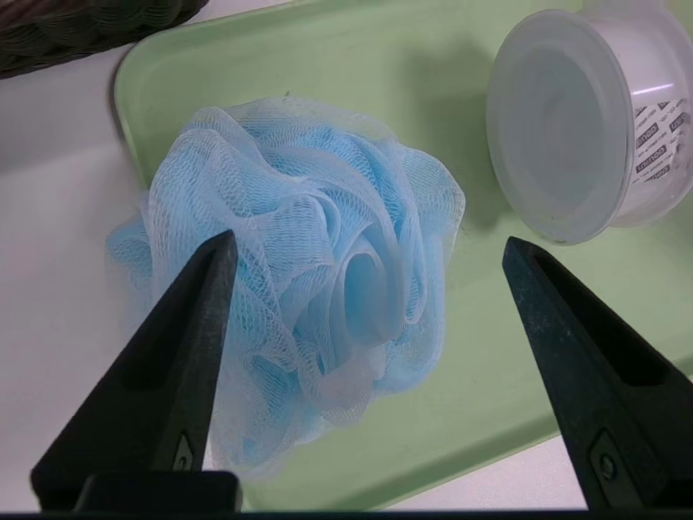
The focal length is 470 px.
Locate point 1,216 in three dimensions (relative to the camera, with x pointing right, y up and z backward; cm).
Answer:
(-17.5, 2.2, -22.9)

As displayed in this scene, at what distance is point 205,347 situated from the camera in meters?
0.093

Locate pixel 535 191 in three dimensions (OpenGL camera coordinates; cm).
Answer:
(9.6, 3.5, -23.8)

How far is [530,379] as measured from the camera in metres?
0.267

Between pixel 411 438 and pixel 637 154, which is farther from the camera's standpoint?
pixel 411 438

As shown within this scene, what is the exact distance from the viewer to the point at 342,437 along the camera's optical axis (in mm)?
247

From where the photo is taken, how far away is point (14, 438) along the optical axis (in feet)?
0.727

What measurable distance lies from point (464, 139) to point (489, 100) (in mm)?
25

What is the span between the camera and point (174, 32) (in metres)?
0.241

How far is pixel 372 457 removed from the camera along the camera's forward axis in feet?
0.816

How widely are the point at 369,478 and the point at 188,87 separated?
23.1 cm

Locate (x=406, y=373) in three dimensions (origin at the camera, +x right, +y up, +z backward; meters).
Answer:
(0.022, -0.042, -0.173)

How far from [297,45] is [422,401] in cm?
21.0

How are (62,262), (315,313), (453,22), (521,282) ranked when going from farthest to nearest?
(453,22) > (62,262) > (315,313) > (521,282)

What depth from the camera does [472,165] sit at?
0.889ft

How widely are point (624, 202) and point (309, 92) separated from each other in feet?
0.542

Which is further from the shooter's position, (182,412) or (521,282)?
(521,282)

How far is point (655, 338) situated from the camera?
0.282 m

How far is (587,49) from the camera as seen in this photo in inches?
7.14

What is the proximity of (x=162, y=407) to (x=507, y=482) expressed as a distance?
9.74 inches

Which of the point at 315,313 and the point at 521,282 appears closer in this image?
the point at 521,282

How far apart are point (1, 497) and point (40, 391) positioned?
5.3cm

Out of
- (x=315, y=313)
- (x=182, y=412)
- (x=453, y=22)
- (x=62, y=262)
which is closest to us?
(x=182, y=412)
